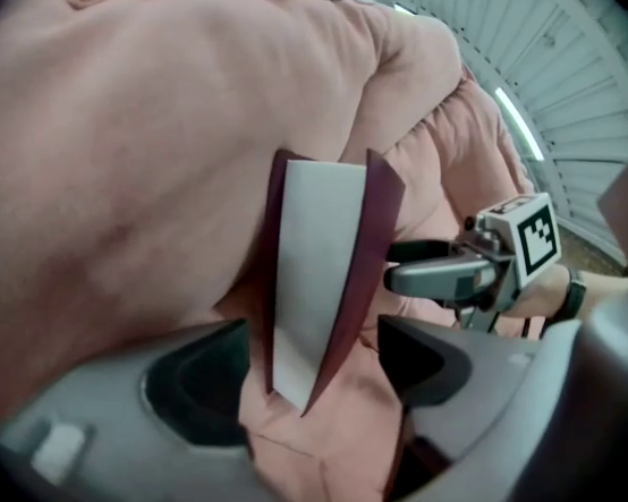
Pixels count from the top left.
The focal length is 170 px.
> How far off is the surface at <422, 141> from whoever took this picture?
Approximately 20.7 centimeters
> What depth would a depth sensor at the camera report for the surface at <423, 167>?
Approximately 21.6 centimeters
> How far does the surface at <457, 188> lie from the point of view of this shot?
Approximately 23.5 centimeters
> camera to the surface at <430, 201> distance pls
Approximately 23.6 centimeters
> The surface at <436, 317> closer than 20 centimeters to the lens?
No
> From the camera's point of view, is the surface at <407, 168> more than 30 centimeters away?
No
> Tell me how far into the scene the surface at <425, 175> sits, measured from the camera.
Approximately 22.0 centimeters
